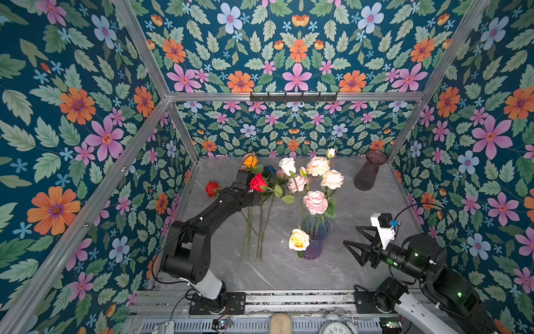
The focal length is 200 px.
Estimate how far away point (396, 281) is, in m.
0.673
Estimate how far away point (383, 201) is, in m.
1.040
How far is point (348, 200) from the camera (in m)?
1.041
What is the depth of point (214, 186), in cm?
105.1
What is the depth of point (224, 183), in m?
1.101
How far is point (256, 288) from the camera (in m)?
0.789
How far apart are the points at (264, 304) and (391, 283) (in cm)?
45.3
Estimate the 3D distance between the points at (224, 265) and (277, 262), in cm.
22.2
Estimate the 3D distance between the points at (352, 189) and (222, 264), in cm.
73.4
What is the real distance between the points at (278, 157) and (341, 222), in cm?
53.8
